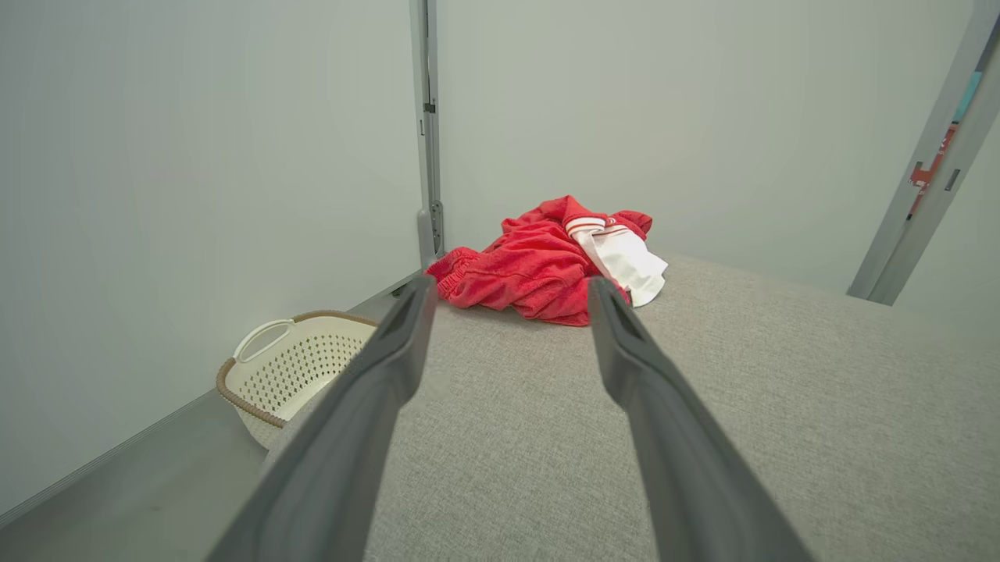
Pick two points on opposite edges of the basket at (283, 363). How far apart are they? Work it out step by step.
Actual size: about 24.0 cm
Edges: (240, 410), (334, 310)
Size in the image = sqrt((334 - 240)^2 + (410 - 310)^2) = 137 px
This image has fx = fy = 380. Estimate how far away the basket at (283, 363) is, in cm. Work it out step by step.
Depth = focal length * actual size / size in the image = 380 * 24.0 / 137 = 66.6 cm
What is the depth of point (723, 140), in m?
0.710
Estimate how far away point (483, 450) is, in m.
0.256
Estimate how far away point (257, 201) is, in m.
0.637
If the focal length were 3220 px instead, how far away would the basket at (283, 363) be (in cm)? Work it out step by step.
Depth = focal length * actual size / size in the image = 3220 * 24.0 / 137 = 564.1 cm
